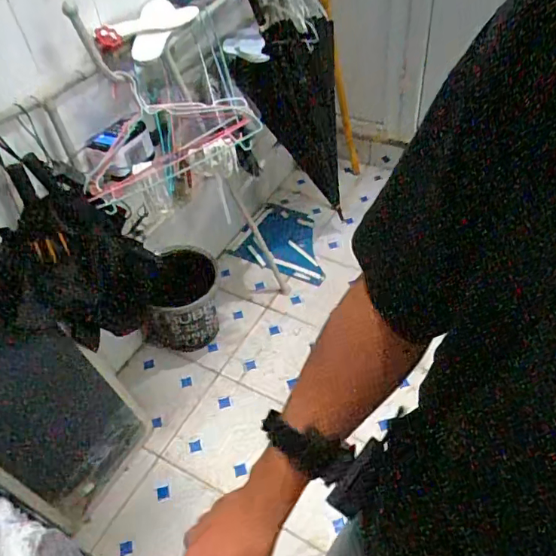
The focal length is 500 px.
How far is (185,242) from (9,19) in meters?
0.869

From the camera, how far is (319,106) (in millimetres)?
1694

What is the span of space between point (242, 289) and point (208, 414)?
0.462m

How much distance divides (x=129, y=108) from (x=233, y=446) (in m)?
0.915

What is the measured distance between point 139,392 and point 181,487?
0.317 meters

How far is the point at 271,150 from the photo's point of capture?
152.0 centimetres

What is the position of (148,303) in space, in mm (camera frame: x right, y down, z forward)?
(-345, 67, 1350)

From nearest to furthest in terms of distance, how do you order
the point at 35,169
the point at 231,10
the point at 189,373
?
1. the point at 35,169
2. the point at 231,10
3. the point at 189,373

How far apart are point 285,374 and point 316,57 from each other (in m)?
0.958

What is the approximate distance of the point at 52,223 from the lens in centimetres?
111.3

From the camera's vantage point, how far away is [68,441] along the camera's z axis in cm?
123.7

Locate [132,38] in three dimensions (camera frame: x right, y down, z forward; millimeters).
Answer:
(-319, -529, 1123)

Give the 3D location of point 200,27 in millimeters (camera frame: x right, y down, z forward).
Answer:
(-187, -603, 1224)

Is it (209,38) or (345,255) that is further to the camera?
(345,255)

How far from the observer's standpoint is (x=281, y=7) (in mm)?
1510

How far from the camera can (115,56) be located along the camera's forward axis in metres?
1.169

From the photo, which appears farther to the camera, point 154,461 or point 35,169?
point 154,461

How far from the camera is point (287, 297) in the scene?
5.656 feet

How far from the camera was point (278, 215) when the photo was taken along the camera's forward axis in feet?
6.433

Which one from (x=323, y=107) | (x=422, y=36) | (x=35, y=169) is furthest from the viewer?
(x=422, y=36)

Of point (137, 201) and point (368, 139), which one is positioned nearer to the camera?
point (137, 201)

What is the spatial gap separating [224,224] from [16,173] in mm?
874

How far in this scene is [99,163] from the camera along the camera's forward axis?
118.7 cm
